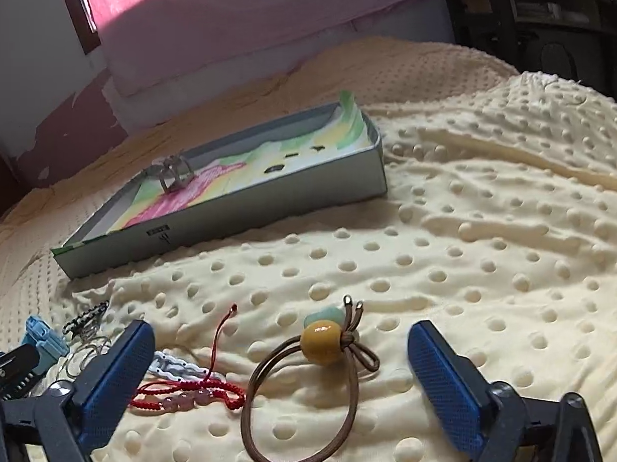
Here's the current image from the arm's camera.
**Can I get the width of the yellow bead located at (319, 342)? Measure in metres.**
0.016 m

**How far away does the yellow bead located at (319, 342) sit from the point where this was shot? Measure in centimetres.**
11.2 cm

